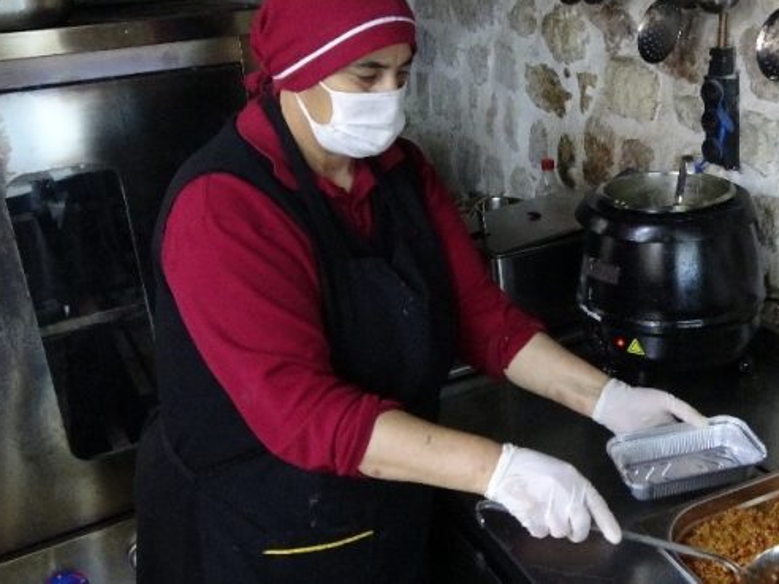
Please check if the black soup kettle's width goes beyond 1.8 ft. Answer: Nope
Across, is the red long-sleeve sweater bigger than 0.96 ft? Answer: Yep
